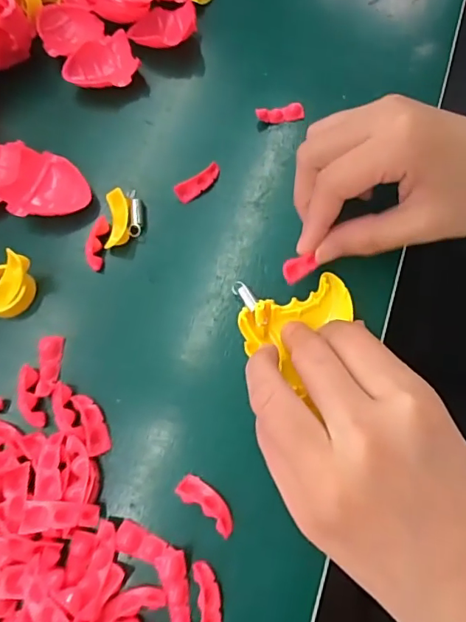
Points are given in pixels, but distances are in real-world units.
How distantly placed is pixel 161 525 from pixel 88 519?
0.03 metres

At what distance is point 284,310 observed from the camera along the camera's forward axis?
0.25 m

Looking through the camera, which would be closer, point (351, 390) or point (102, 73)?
point (351, 390)

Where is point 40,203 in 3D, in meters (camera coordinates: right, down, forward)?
(-0.103, -0.061, 0.276)

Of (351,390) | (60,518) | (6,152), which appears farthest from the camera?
(6,152)

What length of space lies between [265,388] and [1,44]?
0.25m

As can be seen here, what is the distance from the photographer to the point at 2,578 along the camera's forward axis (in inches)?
9.37

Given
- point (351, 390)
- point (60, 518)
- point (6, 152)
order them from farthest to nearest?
point (6, 152), point (60, 518), point (351, 390)

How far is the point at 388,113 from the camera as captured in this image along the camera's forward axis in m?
0.20

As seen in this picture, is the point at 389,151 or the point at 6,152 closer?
the point at 389,151

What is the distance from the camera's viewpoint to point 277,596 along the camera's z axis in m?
0.24

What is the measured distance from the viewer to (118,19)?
0.30m

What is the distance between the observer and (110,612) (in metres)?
0.23

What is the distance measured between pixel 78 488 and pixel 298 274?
0.13 meters

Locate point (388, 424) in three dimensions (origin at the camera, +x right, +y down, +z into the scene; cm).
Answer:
(5.4, 3.7, 17.4)

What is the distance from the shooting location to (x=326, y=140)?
22.1 centimetres

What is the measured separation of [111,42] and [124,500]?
260 mm

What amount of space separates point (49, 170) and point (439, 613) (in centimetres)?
26.7

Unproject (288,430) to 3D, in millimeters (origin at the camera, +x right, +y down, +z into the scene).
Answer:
(22, 41, 190)

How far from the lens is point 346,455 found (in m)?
0.18

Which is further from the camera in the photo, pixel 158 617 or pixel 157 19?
pixel 157 19

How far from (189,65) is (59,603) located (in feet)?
0.95

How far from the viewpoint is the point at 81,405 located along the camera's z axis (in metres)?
0.25
